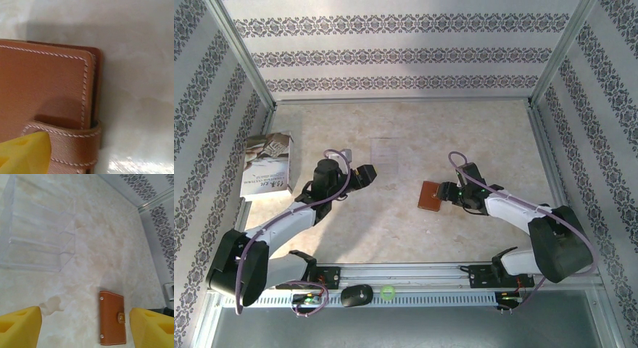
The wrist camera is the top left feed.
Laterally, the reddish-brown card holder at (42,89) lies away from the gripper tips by 4 centimetres left.
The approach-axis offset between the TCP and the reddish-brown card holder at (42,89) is 3 centimetres.
